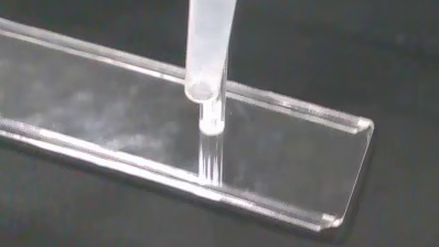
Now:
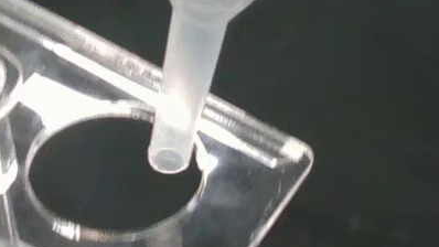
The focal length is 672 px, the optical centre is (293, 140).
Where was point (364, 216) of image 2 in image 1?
[407, 33]
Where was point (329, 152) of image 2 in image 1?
out of view
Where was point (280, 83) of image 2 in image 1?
out of view
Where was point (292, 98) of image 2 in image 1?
out of view
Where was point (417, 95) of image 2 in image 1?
out of view
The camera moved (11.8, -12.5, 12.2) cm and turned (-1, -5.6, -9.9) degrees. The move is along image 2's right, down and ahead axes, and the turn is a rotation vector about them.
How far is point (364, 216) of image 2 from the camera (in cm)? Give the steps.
Same point in image 1: (407, 33)
Lens distortion: small
Corrected for the turn = (407, 33) rotated by (1, 5.6, 9.9) degrees = (494, 46)
Shift in y = 46 − 216 = -170 px
Pixels from centre = 46 − 140 = -94 px
Depth = (focal length × move down − pixels from centre × move ahead) / shift = (672 × (-12.5) − (-94) × 12.2) / (-170) = (-8400 − (-1146.8)) / (-170) = -7253.2 / (-170) = 42.7 cm
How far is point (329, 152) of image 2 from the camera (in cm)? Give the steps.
Same point in image 1: out of view, so can't triangulate
Depth by eye ≈ 46.2 cm
